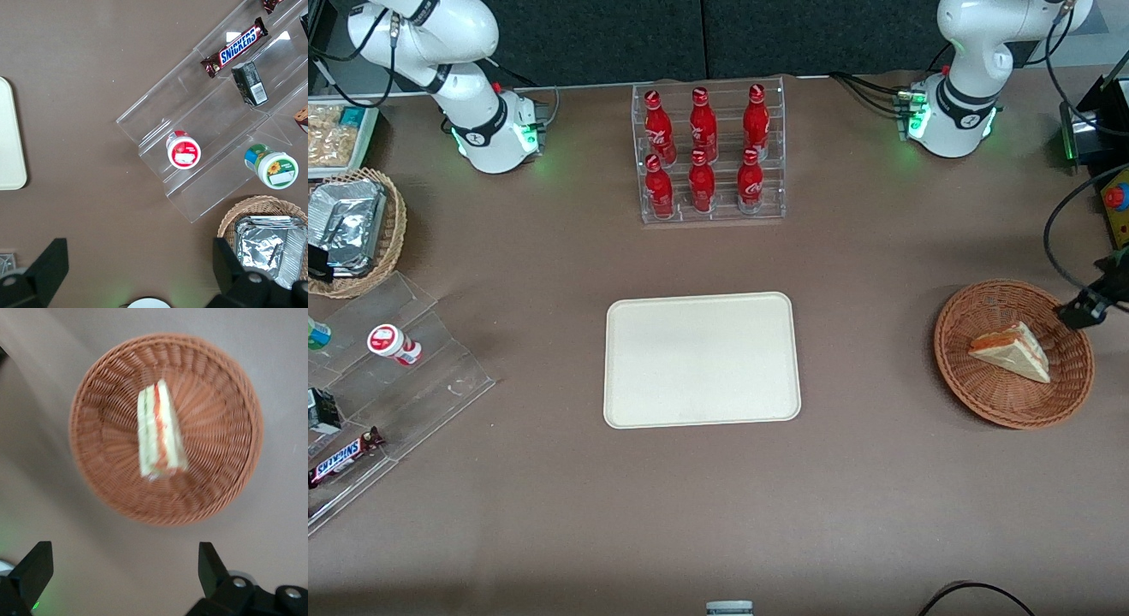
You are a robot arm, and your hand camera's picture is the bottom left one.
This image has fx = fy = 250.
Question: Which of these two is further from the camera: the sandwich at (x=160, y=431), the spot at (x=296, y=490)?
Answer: The spot at (x=296, y=490) is further away.

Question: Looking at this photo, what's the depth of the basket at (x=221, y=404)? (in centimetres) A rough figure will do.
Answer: About 39 cm.

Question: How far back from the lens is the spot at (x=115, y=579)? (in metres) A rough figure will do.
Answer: The camera is 0.53 m from the spot at (x=115, y=579).

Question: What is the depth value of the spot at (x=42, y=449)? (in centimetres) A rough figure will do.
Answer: About 47 cm from the camera.

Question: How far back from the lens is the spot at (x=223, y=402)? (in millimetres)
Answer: It's roughly 389 mm from the lens.

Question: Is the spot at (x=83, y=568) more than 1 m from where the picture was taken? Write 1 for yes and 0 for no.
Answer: 0

